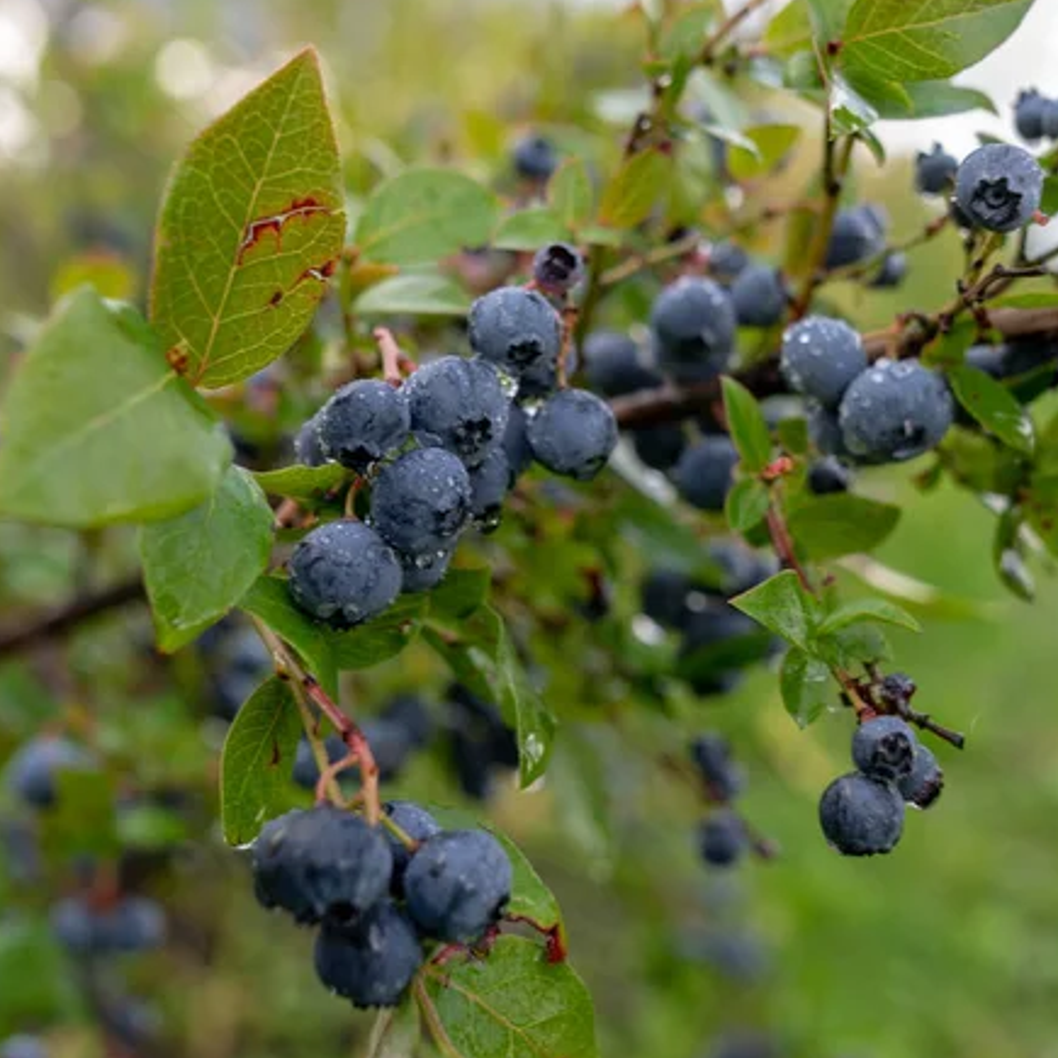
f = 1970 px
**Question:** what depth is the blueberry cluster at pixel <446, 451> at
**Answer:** About 9.2 inches.

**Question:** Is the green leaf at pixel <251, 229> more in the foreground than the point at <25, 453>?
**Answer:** No.

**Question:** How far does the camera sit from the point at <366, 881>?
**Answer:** About 8.5 inches.

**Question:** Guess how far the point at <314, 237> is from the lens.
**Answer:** About 8.7 inches.

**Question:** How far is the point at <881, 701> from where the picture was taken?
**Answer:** About 9.7 inches.

